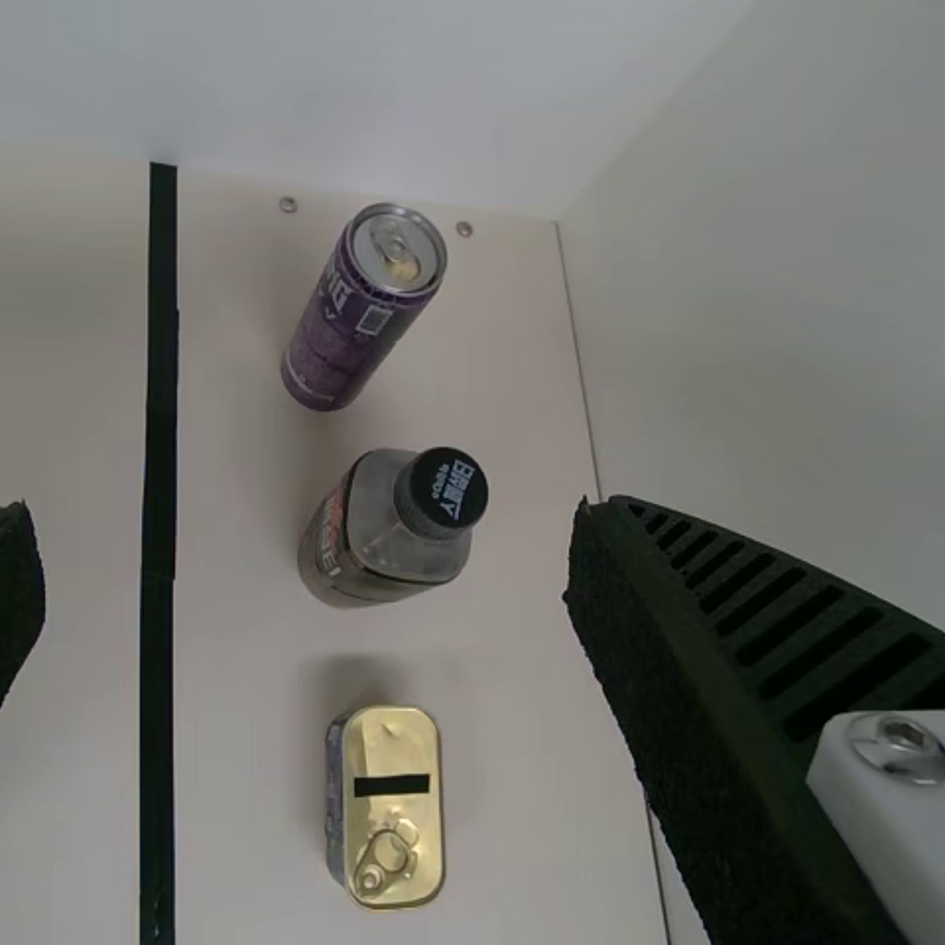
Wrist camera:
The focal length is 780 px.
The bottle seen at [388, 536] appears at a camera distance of 36.1 cm.
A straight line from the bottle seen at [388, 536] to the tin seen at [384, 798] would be 15.2 cm long.
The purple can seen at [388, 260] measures 5.1 cm across.
